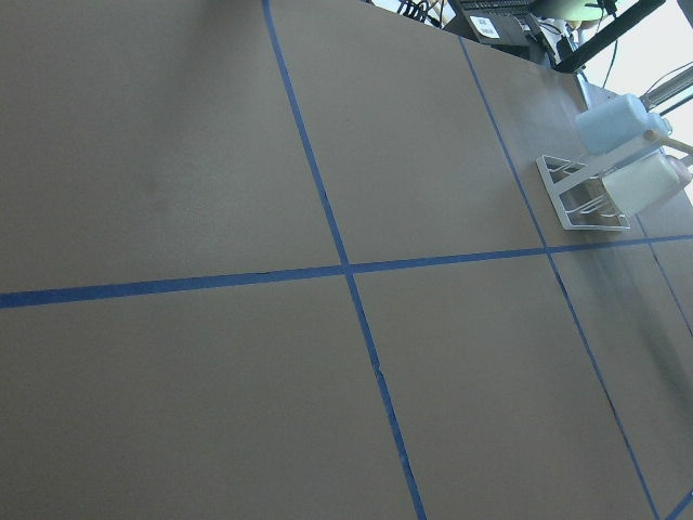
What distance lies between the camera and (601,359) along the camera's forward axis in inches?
28.68

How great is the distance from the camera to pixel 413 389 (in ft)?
1.62

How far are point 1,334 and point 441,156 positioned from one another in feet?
1.77

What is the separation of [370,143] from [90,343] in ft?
1.27

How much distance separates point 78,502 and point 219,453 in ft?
0.30

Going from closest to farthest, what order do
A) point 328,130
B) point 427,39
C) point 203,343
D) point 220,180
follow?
point 203,343
point 220,180
point 328,130
point 427,39

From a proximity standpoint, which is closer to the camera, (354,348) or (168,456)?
(168,456)

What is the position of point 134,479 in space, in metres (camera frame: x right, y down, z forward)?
(-0.137, 0.140, 0.325)

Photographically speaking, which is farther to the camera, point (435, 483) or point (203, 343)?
point (435, 483)

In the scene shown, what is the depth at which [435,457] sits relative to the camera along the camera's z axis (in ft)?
1.57

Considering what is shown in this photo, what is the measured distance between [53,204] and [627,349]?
796mm

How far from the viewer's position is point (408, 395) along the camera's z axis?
48.7 centimetres

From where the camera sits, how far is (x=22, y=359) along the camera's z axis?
31.4cm

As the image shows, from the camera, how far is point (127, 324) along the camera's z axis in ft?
1.18

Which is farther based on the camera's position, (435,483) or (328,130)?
(328,130)

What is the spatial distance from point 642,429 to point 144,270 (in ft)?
2.33

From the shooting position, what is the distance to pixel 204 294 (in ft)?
1.32

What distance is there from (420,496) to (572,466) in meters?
0.25

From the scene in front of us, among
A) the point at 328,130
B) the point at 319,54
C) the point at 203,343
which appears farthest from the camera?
the point at 319,54

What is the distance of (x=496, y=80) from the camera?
2.886 ft

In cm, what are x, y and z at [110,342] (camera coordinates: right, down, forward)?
(-16.3, 5.5, 34.8)

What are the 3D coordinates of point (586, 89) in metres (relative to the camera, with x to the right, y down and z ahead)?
(0.545, -0.396, 1.145)

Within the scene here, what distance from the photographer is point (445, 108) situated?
74.0 centimetres
